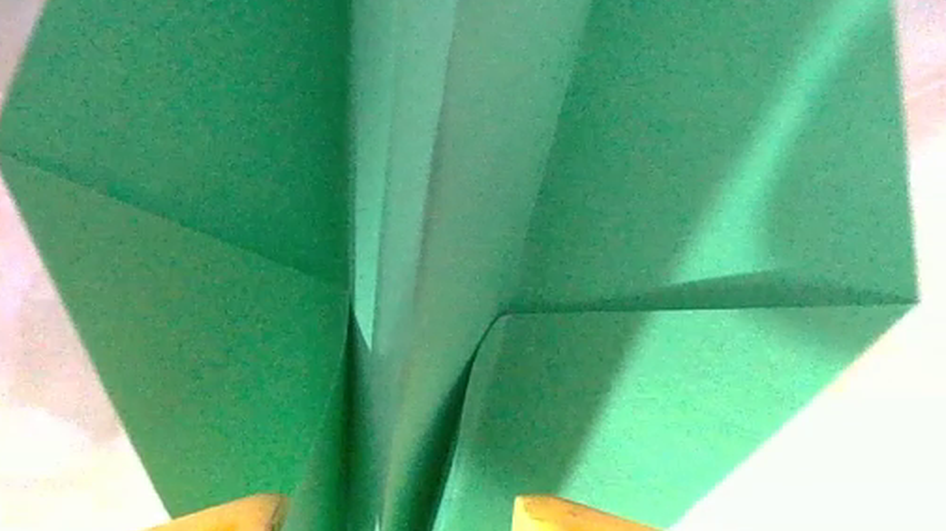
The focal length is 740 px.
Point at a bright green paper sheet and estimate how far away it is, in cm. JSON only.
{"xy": [449, 149], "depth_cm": 10.9}
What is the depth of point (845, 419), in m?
0.120
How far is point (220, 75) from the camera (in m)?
0.114
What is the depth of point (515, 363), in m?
0.114
